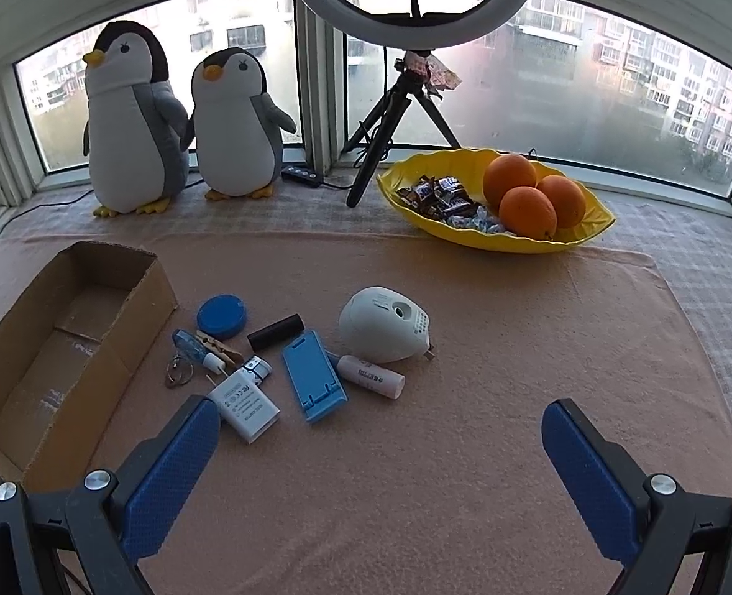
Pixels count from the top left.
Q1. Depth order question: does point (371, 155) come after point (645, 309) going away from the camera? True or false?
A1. true

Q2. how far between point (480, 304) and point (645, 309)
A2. 8.4 inches

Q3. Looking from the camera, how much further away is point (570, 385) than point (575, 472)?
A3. 8.8 inches

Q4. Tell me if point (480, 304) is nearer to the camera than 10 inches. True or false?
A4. false

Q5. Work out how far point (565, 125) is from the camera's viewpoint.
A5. 20.7 inches

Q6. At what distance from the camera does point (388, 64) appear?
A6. 19.1 inches

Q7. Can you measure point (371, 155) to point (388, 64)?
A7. 6.3 inches

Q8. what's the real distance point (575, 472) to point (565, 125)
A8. 24.3 inches

